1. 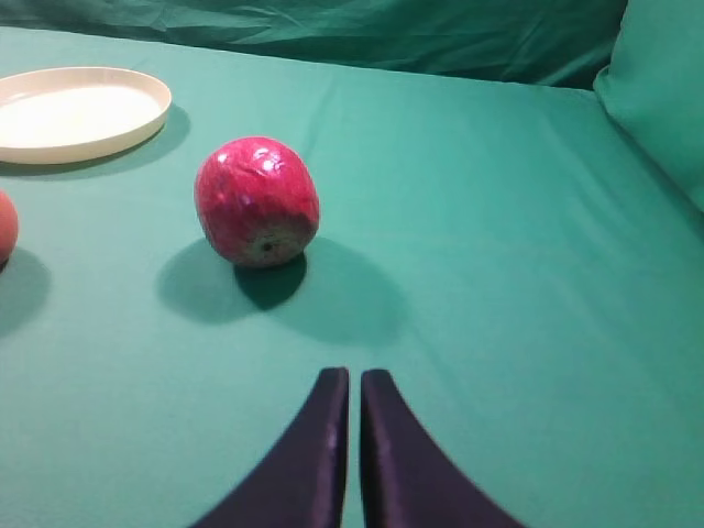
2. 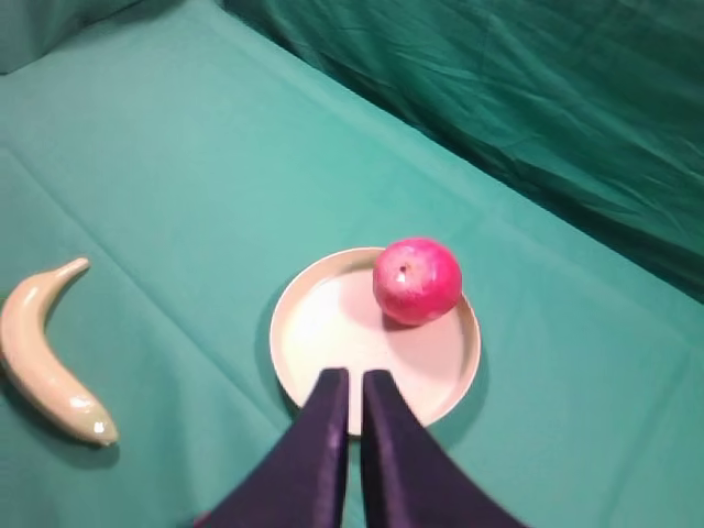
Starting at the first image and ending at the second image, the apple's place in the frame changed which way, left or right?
right
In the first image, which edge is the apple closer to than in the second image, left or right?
left
